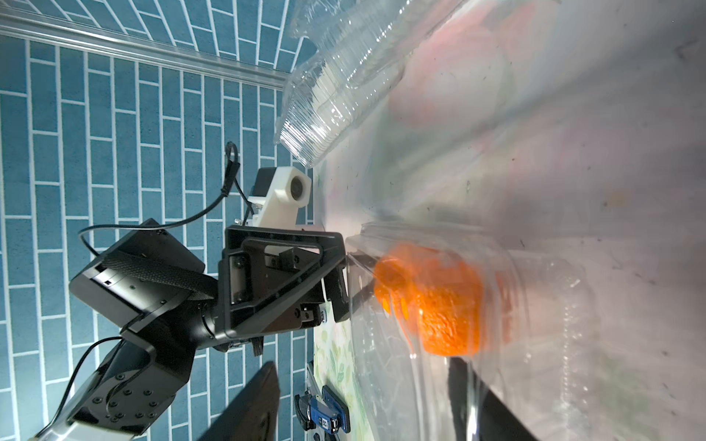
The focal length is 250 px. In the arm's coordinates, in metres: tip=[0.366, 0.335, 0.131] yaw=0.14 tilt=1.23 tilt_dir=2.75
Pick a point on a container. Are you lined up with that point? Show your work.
Container: at (526, 351)
Where the gripper would land if lowered vertically: (548, 328)
Gap right in the image ≈ -0.011 m
Gap up in the image ≈ -0.017 m
Image right, in the arm's axes = (cos(yaw), sin(yaw)) = (cos(0.14), sin(0.14)) = (0.990, 0.140)
Image up, in the arm's axes = (-sin(yaw), cos(yaw)) = (-0.140, 0.990)
Move = gap right * image right + gap up * image up = -0.011 * (0.990, 0.140) + (-0.017) * (-0.140, 0.990) = (-0.009, -0.018) m
Target = tip + move = (0.366, 0.335) + (-0.009, -0.018) = (0.357, 0.317) m
Length of the move = sqrt((-0.009)^2 + (-0.018)^2) = 0.02012 m
Lined up (within 0.02 m)? 0.02012 >= 0.02, so no
